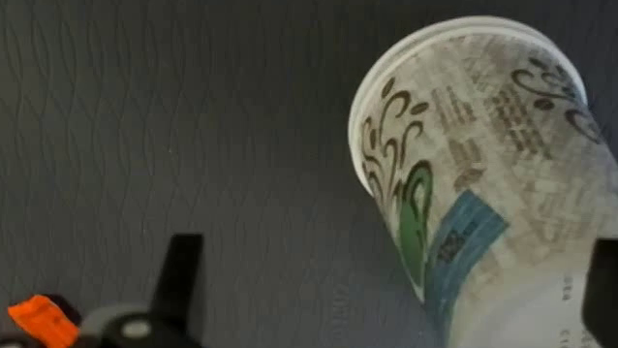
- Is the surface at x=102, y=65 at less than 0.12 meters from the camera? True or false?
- False.
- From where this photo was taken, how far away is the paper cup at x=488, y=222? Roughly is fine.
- 0.18 meters.
